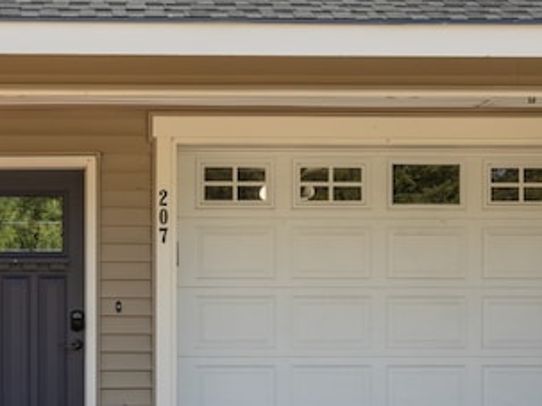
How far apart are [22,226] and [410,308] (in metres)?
2.61

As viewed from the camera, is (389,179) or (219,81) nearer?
(219,81)

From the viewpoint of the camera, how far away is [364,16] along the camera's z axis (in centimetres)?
594

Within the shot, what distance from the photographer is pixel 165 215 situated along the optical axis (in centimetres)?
701

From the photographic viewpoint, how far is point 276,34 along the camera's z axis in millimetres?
5810

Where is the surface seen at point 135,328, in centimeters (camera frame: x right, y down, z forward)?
(-86, 80, 700)

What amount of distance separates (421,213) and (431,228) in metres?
0.12

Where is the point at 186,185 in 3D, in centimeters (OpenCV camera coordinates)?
(-55, -12, 725)

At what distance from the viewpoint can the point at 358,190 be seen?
24.5 feet

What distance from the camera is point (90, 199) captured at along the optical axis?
7.00 meters

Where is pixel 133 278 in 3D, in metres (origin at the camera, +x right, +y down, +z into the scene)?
(-0.88, 0.48, 7.02)

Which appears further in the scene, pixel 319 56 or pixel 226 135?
pixel 226 135

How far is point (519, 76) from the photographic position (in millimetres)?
6489

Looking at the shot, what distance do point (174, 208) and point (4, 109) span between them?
1241mm

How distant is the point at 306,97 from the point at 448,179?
1297 millimetres

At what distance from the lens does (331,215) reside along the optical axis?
24.3ft

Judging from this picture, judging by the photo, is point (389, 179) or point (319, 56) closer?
point (319, 56)

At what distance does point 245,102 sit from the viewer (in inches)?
282

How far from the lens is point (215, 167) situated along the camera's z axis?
7.32 m

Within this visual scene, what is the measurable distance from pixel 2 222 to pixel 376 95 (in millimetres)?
2479

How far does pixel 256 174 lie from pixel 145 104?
883 millimetres
